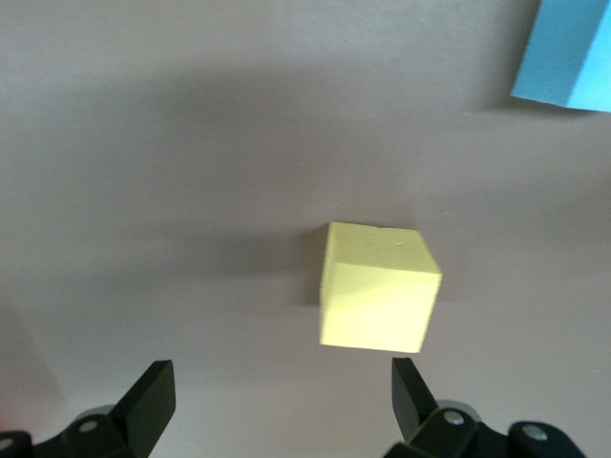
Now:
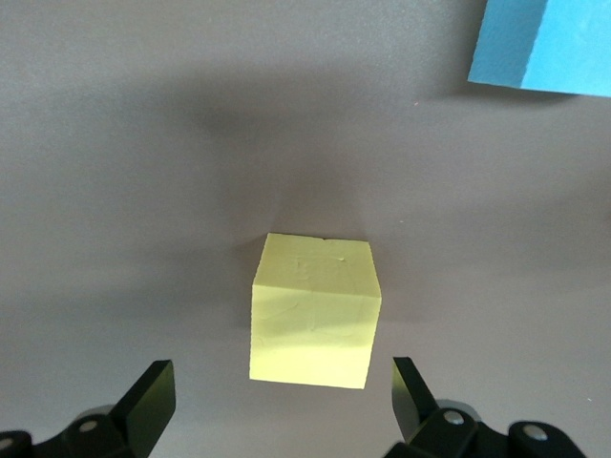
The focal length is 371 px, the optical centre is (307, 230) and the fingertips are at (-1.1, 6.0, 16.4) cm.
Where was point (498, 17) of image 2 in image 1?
[544, 46]
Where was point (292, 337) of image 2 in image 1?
[362, 307]
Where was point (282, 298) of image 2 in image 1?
[359, 273]
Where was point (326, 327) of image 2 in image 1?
[390, 300]
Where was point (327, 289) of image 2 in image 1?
[395, 267]
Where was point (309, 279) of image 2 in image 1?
[378, 258]
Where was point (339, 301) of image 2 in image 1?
[405, 276]
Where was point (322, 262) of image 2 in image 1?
[384, 246]
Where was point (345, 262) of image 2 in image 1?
[403, 246]
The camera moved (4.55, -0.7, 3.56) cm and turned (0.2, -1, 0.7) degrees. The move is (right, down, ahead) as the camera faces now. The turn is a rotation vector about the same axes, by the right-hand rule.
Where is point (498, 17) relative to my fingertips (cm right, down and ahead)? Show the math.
Same point in image 1: (544, 46)
Lens distortion: small
Corrected for the turn = (544, 46) rotated by (-0.2, 1, -0.7) degrees = (551, 43)
Parallax in x = 551 − 498 = 53 px
Pixels from centre = 551 − 307 = 244 px
Depth = (focal length × move right − pixels from centre × move ahead) / parallax = (371 × 4.55 − 244 × 3.56) / 53 = (1688.05 − 868.64) / 53 = 819.41 / 53 = 15.5 cm
Right of the camera ≈ 8.1 cm
Down from the camera ≈ -9.0 cm
From the fingertips = (right, down, depth) − fingertips = (8.1, -9.0, 15.5) − (-1.1, 6.0, 16.4) = (9.2, -15.0, -0.9) cm
Would the fingertips close on that exact spot? no
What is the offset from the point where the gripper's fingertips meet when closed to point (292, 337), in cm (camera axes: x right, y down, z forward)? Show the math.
Same point in image 1: (362, 307)
Lens distortion: small
Corrected for the turn = (362, 307) rotated by (-0.2, 1, -0.7) degrees = (370, 308)
Parallax in x = 370 − 292 = 78 px
Pixels from centre = 370 − 307 = 63 px
Depth = (focal length × move right − pixels from centre × move ahead) / parallax = (371 × 4.55 − 63 × 3.56) / 78 = (1688.05 − 224.28) / 78 = 1463.77 / 78 = 18.8 cm
Right of the camera = (x − centre x) × depth / focal length = (292 − 307) × 18.8 / 371 = -0.8 cm
Down from the camera = (y − centre y) × depth / focal length = (337 − 230) × 18.8 / 371 = 5.4 cm
From the fingertips = (right, down, depth) − fingertips = (-0.8, 5.4, 18.8) − (-1.1, 6.0, 16.4) = (0.3, -0.6, 2.4) cm
Would the fingertips close on that exact spot? no
